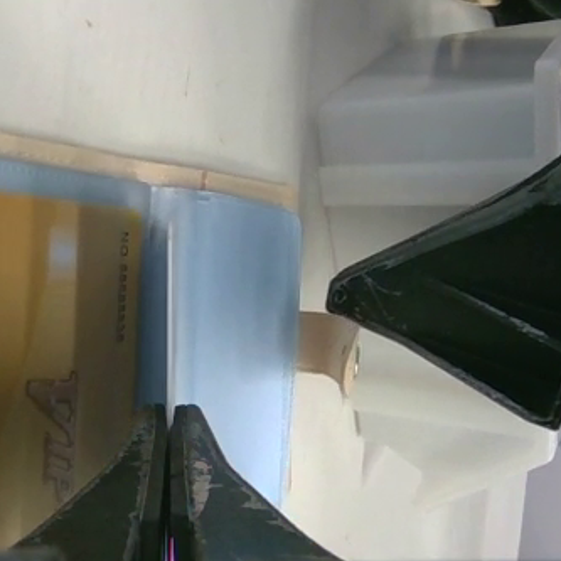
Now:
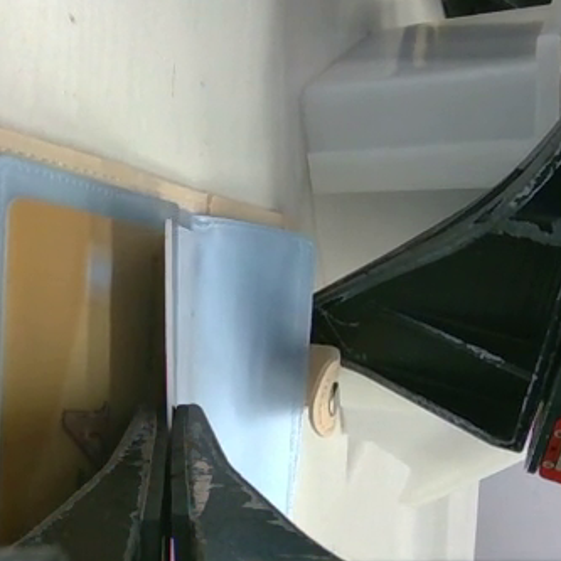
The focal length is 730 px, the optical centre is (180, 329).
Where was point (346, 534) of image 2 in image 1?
[358, 540]
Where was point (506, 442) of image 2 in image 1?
moved
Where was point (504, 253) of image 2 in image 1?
moved
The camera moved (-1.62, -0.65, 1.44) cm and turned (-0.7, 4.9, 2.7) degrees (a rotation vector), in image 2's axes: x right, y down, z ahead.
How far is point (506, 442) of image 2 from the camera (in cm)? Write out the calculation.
Match in image 1: it moved, so can't triangulate
Estimated depth ≈ 19.7 cm
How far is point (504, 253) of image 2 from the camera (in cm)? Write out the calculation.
Match in image 1: it moved, so can't triangulate
Estimated depth ≈ 18.4 cm
